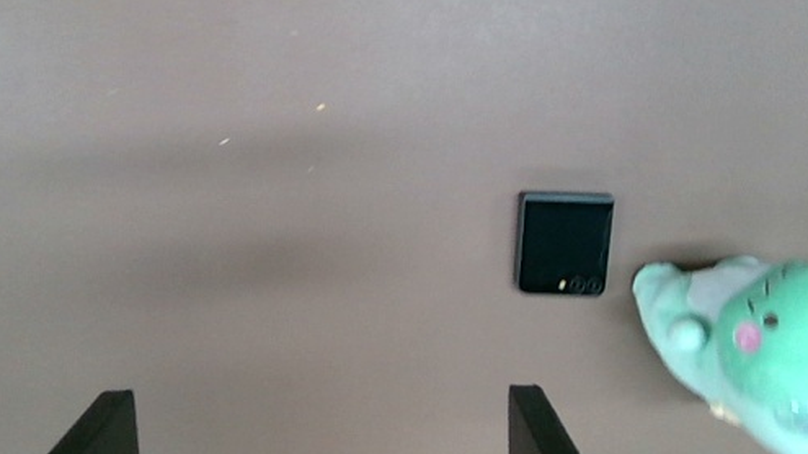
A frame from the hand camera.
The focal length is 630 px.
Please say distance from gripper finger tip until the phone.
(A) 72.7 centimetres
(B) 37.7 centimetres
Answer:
(B)
